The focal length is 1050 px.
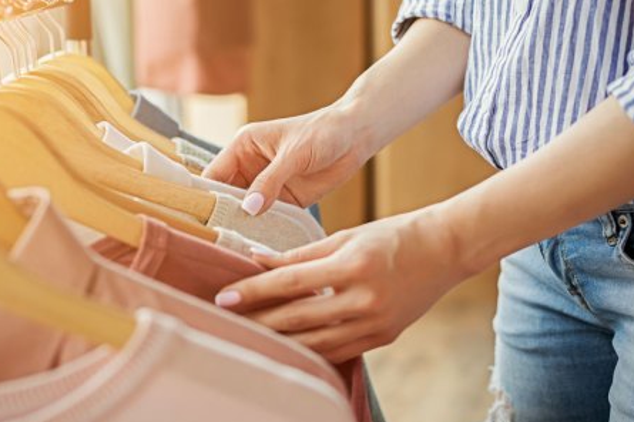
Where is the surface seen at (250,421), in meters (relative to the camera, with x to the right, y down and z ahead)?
(-0.04, 0.12, 0.62)

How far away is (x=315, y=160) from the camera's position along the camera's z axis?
1080 mm

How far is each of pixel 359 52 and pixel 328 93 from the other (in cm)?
17

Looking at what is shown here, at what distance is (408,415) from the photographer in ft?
9.00

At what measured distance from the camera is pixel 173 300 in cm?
69

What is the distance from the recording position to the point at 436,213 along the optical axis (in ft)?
2.73

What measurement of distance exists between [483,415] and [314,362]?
6.87 feet

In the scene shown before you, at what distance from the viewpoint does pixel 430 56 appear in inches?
46.6

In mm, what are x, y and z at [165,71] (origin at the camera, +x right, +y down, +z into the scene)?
(-357, -328, 2478)

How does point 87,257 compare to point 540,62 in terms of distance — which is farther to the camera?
point 540,62

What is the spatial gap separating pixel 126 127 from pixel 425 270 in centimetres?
43

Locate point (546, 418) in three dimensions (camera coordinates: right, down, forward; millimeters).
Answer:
(257, 232, 1186)

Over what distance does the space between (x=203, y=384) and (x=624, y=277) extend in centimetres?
54

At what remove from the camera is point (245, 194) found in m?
1.01

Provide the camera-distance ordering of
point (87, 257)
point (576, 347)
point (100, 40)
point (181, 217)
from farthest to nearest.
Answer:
point (100, 40), point (576, 347), point (181, 217), point (87, 257)

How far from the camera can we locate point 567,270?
1054 millimetres

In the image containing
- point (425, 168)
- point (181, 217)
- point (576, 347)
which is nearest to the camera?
point (181, 217)

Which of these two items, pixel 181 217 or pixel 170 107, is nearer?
pixel 181 217

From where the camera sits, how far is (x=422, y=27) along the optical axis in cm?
121

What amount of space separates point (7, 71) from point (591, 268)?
5.72 feet

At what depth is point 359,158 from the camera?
3.69 feet

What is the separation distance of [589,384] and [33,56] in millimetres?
700
